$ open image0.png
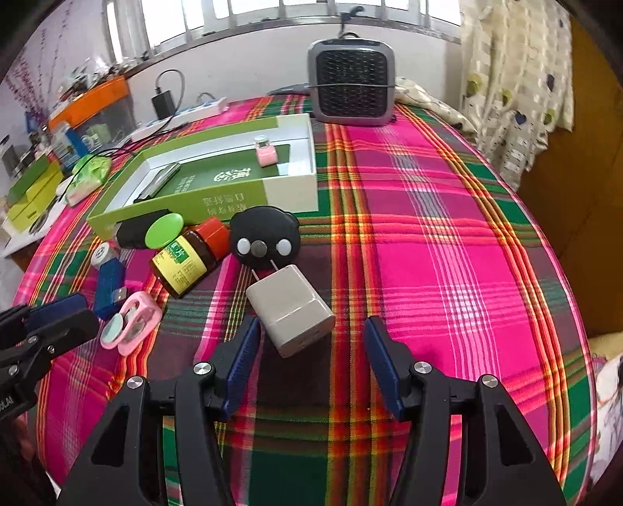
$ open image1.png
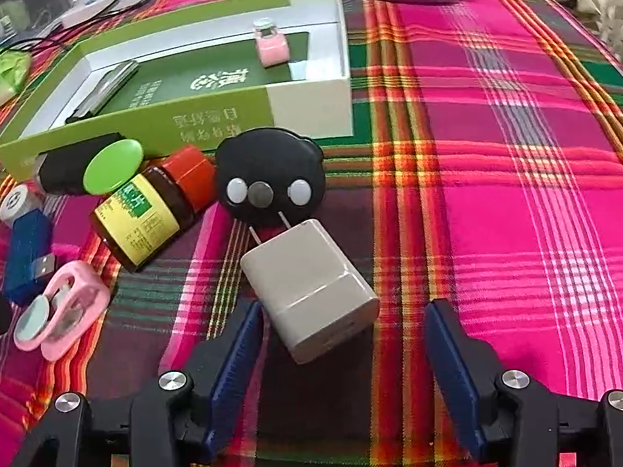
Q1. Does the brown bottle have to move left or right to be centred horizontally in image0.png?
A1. Right.

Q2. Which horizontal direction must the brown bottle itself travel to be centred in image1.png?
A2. Right.

